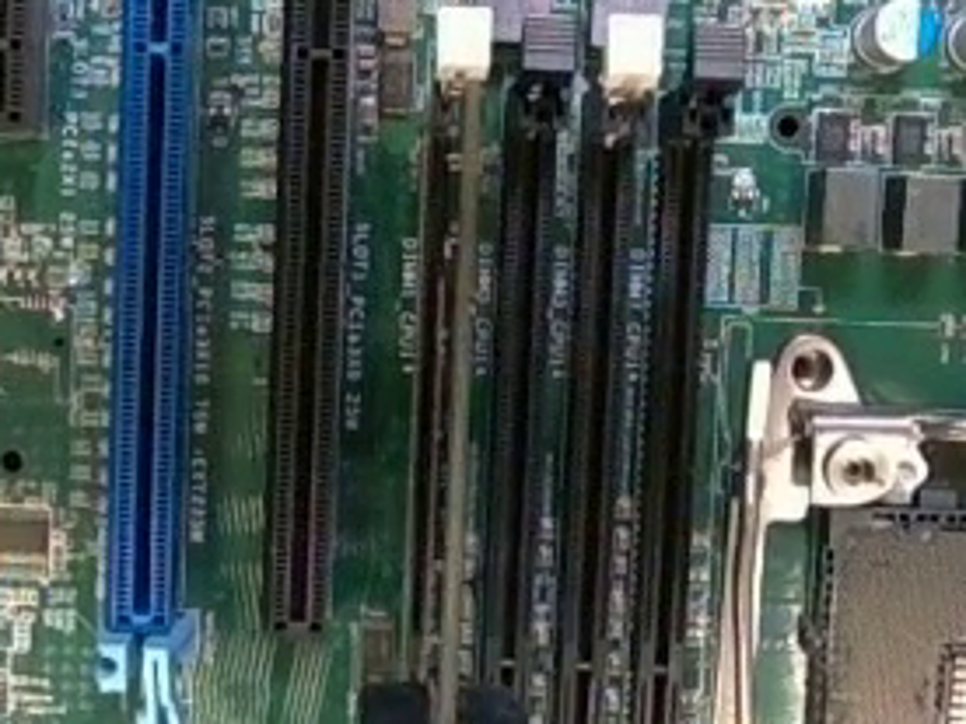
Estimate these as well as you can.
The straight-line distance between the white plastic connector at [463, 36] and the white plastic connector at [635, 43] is 2.0cm.
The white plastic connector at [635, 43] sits 16.5cm from the camera.
